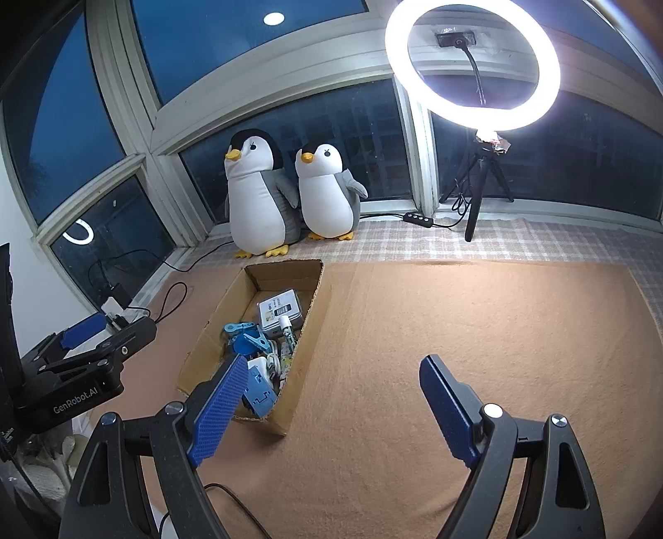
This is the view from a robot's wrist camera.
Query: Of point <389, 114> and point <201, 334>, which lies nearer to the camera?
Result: Point <201, 334>.
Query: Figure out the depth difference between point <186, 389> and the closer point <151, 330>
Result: ~158 mm.
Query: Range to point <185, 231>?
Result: ~734 mm.
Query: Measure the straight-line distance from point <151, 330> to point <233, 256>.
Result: ~520 mm.
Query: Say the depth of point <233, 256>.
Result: ~640 mm.
